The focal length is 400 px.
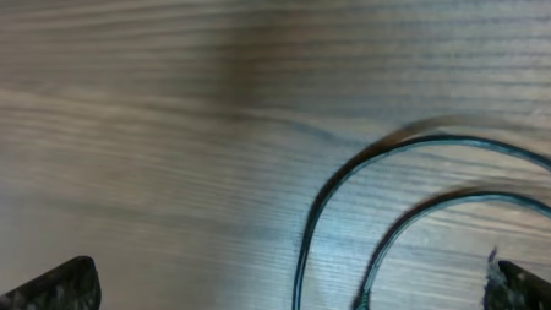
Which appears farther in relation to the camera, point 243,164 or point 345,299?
point 345,299

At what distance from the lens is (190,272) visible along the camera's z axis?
263 mm

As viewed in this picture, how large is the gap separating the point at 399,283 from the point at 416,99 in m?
0.11

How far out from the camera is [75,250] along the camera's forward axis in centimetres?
27.3

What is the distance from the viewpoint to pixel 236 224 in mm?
241

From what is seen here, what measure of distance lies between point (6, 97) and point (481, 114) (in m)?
0.26

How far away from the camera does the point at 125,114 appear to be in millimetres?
223

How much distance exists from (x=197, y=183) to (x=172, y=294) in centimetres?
9.1

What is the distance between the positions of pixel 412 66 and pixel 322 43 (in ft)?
0.14

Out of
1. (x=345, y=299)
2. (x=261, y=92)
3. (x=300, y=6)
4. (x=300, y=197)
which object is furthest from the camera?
(x=345, y=299)

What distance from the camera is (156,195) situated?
0.24 m

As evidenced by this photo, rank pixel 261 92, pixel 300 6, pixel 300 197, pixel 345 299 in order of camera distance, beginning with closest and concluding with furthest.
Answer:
pixel 300 6 < pixel 261 92 < pixel 300 197 < pixel 345 299

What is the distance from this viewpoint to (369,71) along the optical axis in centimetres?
18.9

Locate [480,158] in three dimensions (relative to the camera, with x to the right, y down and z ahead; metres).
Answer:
(0.105, 0.002, 0.197)

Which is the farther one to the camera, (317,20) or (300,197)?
(300,197)

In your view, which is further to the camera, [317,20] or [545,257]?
[545,257]

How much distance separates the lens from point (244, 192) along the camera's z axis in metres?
0.23

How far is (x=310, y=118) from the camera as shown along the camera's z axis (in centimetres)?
20.5

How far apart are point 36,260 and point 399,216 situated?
24.5 centimetres

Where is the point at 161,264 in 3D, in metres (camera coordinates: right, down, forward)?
(-0.074, 0.070, 0.264)

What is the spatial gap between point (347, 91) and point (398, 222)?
0.08 metres

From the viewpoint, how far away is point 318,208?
0.23 m

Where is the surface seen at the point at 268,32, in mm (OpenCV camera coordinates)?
(-3, -59, 190)
